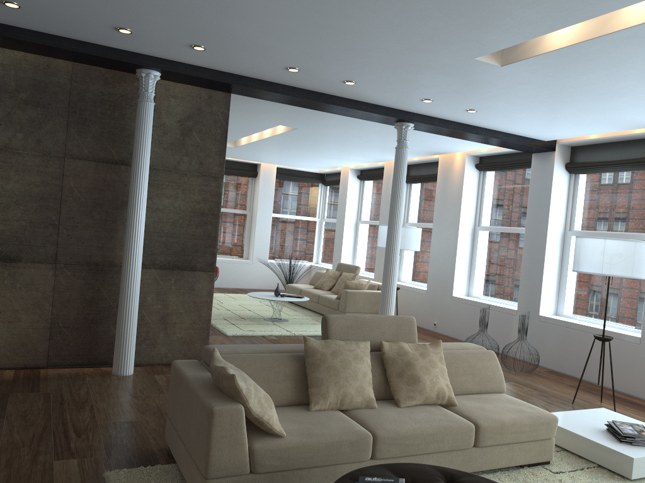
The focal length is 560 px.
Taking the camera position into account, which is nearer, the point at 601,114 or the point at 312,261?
the point at 601,114

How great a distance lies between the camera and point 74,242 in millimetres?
5318

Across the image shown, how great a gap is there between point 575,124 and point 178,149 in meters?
4.37

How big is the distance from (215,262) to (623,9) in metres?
4.24

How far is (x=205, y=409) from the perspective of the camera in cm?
293

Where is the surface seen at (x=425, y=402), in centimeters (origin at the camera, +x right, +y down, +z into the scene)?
(71, 112, 388)

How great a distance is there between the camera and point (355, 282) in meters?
9.47

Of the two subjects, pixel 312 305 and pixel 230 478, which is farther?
pixel 312 305

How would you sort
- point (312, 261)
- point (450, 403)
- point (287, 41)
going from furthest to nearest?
point (312, 261) > point (287, 41) > point (450, 403)

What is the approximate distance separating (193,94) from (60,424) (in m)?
3.37

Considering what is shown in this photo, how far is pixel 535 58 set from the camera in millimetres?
4247

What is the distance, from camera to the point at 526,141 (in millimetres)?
7252

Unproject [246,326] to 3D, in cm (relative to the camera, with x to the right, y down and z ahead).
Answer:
(-113, 127, 830)

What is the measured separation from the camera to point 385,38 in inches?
162

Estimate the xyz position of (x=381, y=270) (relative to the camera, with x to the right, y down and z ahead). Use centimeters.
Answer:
(117, 57, 1109)

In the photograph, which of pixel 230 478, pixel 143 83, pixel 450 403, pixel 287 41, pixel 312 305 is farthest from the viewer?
pixel 312 305

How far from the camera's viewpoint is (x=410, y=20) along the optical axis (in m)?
3.74

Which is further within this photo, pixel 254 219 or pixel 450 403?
pixel 254 219

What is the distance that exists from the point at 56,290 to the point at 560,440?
4.59 meters

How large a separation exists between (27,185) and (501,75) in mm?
4333

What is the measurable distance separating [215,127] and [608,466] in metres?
4.62

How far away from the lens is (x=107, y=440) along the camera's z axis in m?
3.76

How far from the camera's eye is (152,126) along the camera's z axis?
18.3 feet
